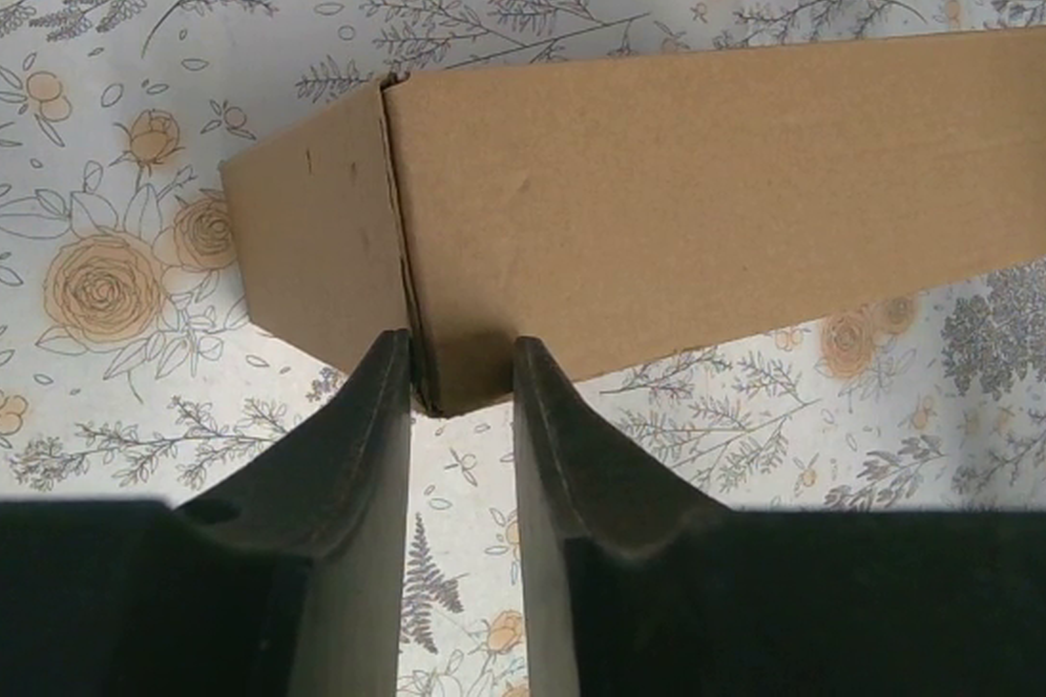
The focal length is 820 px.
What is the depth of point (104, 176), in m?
0.286
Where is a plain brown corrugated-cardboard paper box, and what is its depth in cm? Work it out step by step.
Position in the image: (640, 209)
Opposite edges: (694, 55), (751, 335)
Apparent span = sqrt((751 - 694)^2 + (335 - 55)^2) = 286 px
True span: about 5.9 cm
Distance = focal length * true span / apparent span = 820 * 5.9 / 286 = 16.9 cm
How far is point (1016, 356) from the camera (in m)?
0.504
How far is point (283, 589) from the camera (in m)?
0.047
